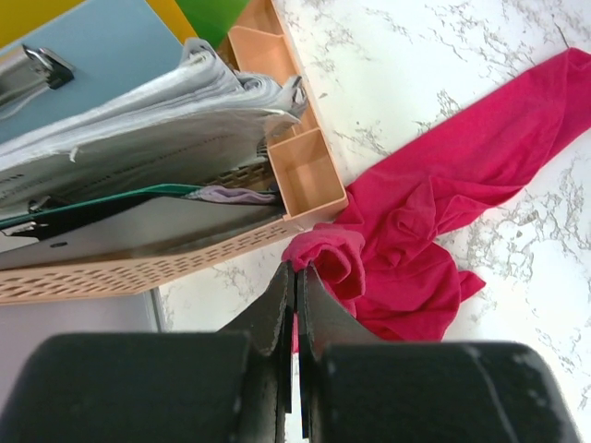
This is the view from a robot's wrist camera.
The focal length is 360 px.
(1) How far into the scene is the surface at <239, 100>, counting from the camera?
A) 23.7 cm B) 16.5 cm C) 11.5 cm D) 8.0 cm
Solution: B
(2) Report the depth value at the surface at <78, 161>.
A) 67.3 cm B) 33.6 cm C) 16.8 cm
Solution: C
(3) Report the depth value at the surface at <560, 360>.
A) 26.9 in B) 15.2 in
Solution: B
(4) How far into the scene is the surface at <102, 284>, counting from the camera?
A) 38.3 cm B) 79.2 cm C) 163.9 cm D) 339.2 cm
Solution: A
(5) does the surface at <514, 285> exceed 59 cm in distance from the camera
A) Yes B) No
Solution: B
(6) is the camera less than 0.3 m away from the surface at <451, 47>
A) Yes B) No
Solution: B
